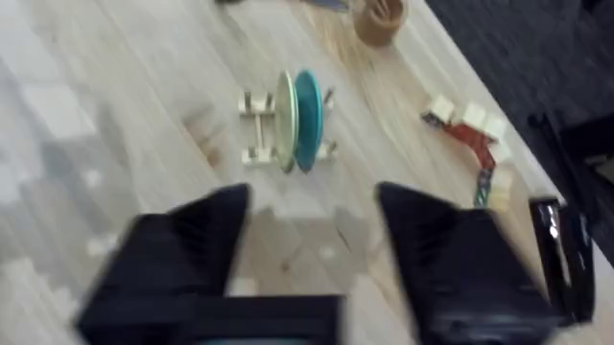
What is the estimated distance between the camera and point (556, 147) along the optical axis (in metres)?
1.525

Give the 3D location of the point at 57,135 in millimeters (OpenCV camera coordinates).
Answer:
(-313, -39, 431)

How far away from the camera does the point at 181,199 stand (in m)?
0.442

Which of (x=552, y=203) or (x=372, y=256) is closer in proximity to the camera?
(x=372, y=256)

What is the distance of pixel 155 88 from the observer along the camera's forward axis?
0.458 meters

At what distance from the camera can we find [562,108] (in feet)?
5.171

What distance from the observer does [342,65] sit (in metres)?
0.505

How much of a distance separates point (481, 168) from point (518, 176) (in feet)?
0.199

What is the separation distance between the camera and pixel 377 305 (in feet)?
1.513

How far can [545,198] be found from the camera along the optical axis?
1.676ft

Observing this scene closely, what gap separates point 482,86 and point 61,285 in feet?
2.046

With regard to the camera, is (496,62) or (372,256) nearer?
(372,256)

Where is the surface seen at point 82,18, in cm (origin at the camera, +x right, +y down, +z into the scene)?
(-29.9, -19.5, 45.7)

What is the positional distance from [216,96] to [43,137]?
0.698 ft

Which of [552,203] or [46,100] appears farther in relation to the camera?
[552,203]

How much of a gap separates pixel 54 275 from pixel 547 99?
6.031 feet

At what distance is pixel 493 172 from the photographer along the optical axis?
485 millimetres

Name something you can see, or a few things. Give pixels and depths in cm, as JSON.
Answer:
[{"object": "pale yellow plate", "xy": [286, 121], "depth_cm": 37.5}, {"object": "teal plate", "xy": [307, 117], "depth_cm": 38.6}]
